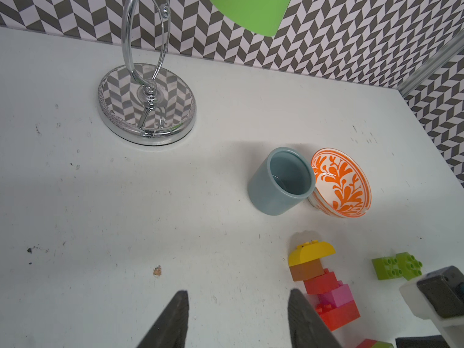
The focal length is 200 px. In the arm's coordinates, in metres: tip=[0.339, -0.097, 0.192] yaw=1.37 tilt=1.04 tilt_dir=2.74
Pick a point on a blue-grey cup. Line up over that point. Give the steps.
Blue-grey cup: at (282, 191)
Going straight down, the gripper lands at: (182, 303)
Offset right in the image ≈ 0.106 m
Offset up in the image ≈ 0.115 m
Image right, in the arm's axes = (cos(yaw), sin(yaw)) = (cos(1.37), sin(1.37)) = (0.199, 0.980)
Image up, in the arm's axes = (-sin(yaw), cos(yaw)) = (-0.980, 0.199)
Move = offset right · image right + offset up · image up = 0.106 · (0.199, 0.980) + 0.115 · (-0.980, 0.199) = (-0.092, 0.127) m
Goal = tip + move = (0.339, -0.097) + (-0.092, 0.127) = (0.247, 0.030) m
Distance to move = √((-0.092)² + 0.127²) = 0.157 m
Lined up before moving (within 0.02 m)? 0.157 ≥ 0.02, so no
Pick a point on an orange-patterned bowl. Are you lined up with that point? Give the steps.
Orange-patterned bowl: at (342, 195)
Going straight down, the gripper lands at: (182, 303)
Offset right in the image ≈ 0.261 m
Offset up in the image ≈ 0.156 m
Image right, in the arm's axes = (cos(yaw), sin(yaw)) = (cos(1.37), sin(1.37)) = (0.199, 0.980)
Image up, in the arm's axes = (-sin(yaw), cos(yaw)) = (-0.980, 0.199)
Move = offset right · image right + offset up · image up = 0.261 · (0.199, 0.980) + 0.156 · (-0.980, 0.199) = (-0.101, 0.287) m
Goal = tip + move = (0.339, -0.097) + (-0.101, 0.287) = (0.238, 0.190) m
Distance to move = √((-0.101)² + 0.287²) = 0.304 m
Lined up (within 0.02 m)? 0.304 ≥ 0.02, so no
